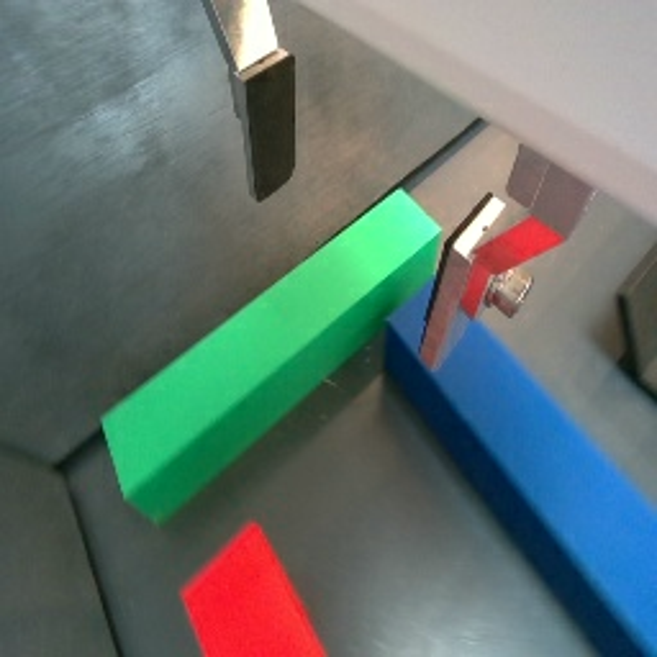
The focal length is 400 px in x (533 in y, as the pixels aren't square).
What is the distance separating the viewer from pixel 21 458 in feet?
0.699

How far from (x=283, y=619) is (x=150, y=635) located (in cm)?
10.0

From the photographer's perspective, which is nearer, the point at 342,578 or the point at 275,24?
the point at 342,578

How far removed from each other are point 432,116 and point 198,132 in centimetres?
17.5

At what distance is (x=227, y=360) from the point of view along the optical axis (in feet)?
0.687

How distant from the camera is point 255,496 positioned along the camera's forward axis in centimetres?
21.4

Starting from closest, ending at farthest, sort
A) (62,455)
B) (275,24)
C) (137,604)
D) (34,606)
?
(34,606)
(137,604)
(62,455)
(275,24)

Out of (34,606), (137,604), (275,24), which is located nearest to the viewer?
(34,606)

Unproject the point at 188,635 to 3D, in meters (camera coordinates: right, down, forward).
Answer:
(-0.062, 0.107, 0.188)

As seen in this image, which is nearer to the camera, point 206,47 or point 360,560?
point 360,560

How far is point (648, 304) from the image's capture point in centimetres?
21.3

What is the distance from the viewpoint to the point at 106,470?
0.227m

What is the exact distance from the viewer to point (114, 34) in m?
0.225

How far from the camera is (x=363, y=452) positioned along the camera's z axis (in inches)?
8.66

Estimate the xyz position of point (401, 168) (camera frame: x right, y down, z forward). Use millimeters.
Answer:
(60, -91, 299)

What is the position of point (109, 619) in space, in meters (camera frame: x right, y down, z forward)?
(-0.103, 0.105, 0.193)

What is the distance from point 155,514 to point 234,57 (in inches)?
6.55

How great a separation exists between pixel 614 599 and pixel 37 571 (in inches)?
9.52

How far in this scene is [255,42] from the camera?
0.142m

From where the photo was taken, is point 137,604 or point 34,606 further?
point 137,604

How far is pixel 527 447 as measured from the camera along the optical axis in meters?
0.177

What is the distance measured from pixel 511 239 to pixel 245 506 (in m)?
0.167

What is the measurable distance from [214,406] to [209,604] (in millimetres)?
79
